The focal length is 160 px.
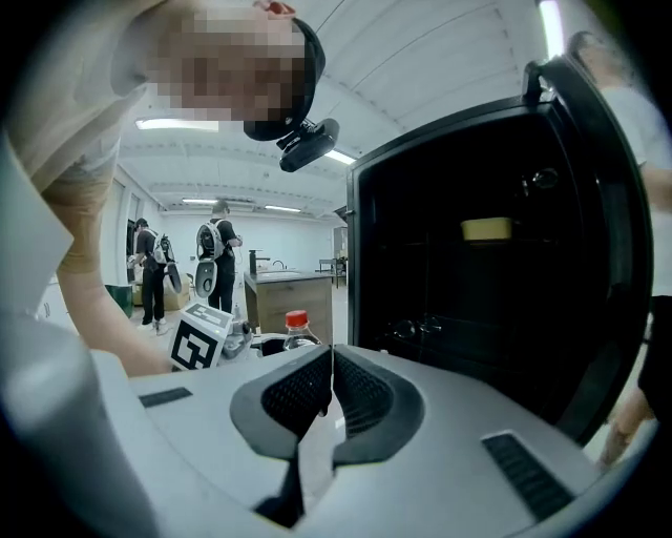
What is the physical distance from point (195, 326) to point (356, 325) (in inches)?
11.85

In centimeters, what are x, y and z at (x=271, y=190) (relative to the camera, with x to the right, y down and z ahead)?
(-200.9, -243.1, 460.3)

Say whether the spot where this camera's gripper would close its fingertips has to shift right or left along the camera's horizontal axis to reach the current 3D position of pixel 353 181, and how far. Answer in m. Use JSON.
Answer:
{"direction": "right", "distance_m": 0.051}

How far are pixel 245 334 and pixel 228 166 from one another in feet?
14.774

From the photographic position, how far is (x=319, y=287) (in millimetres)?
939

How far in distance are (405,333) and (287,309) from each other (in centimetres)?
61.5

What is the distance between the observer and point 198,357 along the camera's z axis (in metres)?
0.139

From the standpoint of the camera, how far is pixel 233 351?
17.2 centimetres

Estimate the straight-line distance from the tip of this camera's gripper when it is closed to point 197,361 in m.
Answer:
0.173

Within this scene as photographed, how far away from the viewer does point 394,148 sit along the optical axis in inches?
9.71

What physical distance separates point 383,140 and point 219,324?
3.489 m

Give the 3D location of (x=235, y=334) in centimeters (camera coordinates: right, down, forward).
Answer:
(-14.5, 10.1, 20.0)

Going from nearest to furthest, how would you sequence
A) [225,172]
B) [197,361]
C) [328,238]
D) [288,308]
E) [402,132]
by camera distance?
1. [197,361]
2. [288,308]
3. [402,132]
4. [225,172]
5. [328,238]

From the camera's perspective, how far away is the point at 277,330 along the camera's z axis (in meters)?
0.770

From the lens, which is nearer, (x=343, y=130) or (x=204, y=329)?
(x=204, y=329)

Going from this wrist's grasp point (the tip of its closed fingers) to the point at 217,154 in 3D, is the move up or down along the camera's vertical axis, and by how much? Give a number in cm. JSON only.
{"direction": "up", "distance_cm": 231.2}

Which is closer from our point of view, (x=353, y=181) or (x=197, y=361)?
(x=197, y=361)

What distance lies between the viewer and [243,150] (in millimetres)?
2574

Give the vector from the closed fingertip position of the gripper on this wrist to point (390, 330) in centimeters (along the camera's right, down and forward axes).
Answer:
(15.8, 11.9, 28.8)

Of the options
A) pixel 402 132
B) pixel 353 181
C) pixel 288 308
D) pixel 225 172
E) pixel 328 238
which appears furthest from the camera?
pixel 328 238

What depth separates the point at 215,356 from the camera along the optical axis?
0.468 feet

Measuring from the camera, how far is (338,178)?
393.3cm

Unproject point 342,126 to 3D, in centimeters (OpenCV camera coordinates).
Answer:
(14.8, -234.9, 214.5)

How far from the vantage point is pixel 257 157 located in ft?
9.172

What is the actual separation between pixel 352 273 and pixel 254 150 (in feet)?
12.193

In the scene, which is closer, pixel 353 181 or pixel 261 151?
pixel 353 181

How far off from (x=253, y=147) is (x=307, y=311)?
3.437 meters
